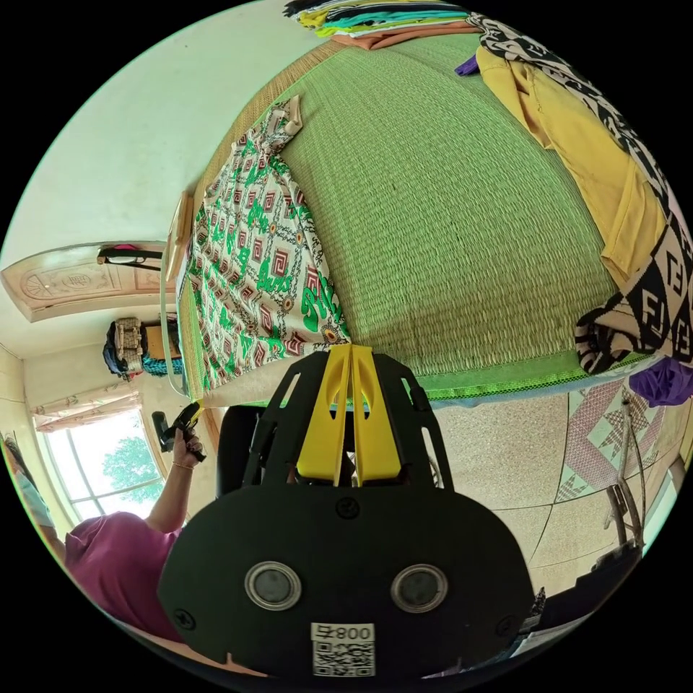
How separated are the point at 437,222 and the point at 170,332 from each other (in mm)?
2762

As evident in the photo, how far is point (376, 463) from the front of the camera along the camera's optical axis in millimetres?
63

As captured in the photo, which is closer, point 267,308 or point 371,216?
point 371,216

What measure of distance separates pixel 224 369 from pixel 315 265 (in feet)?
1.246

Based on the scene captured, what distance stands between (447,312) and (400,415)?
0.340 ft

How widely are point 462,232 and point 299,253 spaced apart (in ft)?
0.616

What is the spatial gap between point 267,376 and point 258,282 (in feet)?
0.519

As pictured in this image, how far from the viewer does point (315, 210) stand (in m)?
0.219

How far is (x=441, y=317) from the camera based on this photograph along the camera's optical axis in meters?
0.147

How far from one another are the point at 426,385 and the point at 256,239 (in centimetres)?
35.6

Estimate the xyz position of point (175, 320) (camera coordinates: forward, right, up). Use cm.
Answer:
(185.6, -196.0, 38.4)

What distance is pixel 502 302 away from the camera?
0.381ft

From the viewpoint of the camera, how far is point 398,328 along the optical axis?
17.1 cm

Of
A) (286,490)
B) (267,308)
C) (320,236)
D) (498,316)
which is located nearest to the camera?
(286,490)

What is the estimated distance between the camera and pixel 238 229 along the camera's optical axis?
0.357 metres

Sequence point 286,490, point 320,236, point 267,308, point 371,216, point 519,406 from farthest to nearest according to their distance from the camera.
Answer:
point 519,406 → point 267,308 → point 320,236 → point 371,216 → point 286,490

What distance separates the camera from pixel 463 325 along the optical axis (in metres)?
0.137

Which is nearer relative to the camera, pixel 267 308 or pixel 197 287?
pixel 267 308

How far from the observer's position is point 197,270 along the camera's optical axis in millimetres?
550

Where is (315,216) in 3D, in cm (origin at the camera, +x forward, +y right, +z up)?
(21.9, -3.7, 16.8)

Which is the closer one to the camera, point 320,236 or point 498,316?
point 498,316

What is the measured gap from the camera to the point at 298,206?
22.7 centimetres

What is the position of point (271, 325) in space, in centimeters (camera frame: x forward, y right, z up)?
(29.4, -11.1, 4.3)
